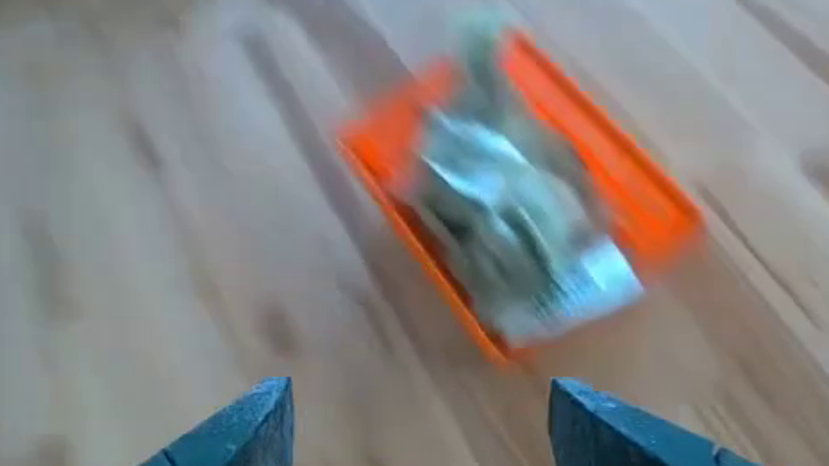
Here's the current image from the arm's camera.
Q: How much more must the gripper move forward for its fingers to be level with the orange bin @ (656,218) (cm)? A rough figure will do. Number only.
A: 17
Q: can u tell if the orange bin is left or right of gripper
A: right
